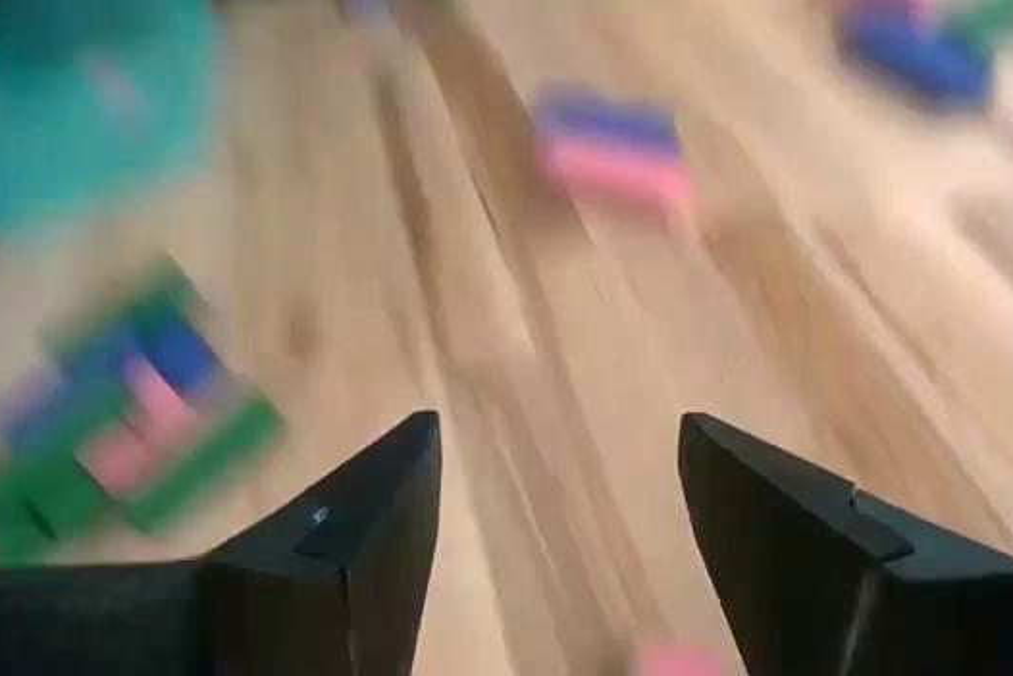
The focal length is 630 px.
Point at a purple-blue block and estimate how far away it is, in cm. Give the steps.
Pixel: (178, 349)
Opposite edges: (158, 373), (200, 336)
Span in the image = √((200 − 158)² + (373 − 336)²) = 56 px
Actual span ≈ 2.6 cm
Distance = focal length × actual span ÷ span in the image = 630 × 2.6 ÷ 56 = 29.2 cm
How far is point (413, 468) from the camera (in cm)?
8.2
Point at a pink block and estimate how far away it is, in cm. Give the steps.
Pixel: (644, 178)
Opposite edges: (544, 151), (689, 190)
Span in the image = √((689 − 544)² + (190 − 151)²) = 150 px
Actual span ≈ 7.6 cm
Distance = focal length × actual span ÷ span in the image = 630 × 7.6 ÷ 150 = 31.9 cm
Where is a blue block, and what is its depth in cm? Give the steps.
Pixel: (931, 60)
Opposite edges: (841, 19), (989, 92)
Span in the image = √((989 − 841)² + (92 − 19)²) = 165 px
Actual span ≈ 8.1 cm
Distance = focal length × actual span ÷ span in the image = 630 × 8.1 ÷ 165 = 30.9 cm
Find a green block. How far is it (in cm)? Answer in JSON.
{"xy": [237, 438], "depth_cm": 29.1}
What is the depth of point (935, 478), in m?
0.21
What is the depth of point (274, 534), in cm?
6.3
